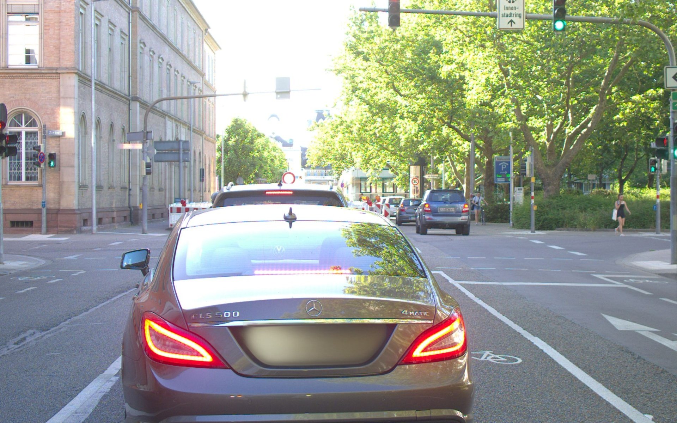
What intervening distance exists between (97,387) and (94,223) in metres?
37.3

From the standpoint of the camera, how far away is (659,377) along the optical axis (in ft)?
33.8

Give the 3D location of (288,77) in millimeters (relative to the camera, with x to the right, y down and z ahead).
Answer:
(-1878, -5148, 48013)

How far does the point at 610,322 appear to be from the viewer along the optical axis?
1492 cm

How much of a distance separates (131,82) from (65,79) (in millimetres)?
9833

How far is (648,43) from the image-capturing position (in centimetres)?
4536

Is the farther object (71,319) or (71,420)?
(71,319)

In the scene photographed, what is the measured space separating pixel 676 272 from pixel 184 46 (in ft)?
162

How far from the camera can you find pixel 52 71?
4424 cm

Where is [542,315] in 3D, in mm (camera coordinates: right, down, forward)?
(2633, 1376, 15424)

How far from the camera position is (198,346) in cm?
575

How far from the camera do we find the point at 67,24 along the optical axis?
4433cm

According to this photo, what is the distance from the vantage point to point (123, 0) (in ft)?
170

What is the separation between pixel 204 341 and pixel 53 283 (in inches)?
626

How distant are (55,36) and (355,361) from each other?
4057 cm

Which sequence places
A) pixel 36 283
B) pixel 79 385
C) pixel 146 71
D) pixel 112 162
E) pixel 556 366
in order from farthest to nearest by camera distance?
1. pixel 146 71
2. pixel 112 162
3. pixel 36 283
4. pixel 556 366
5. pixel 79 385

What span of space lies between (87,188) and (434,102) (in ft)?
90.0

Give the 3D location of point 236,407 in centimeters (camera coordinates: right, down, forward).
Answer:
(-46, 91, 553)

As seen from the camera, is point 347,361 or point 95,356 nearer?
point 347,361

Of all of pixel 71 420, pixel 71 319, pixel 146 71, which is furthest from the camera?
pixel 146 71

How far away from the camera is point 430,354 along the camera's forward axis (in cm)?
587

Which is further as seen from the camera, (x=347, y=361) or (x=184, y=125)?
(x=184, y=125)

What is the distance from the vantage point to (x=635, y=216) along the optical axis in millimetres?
46200
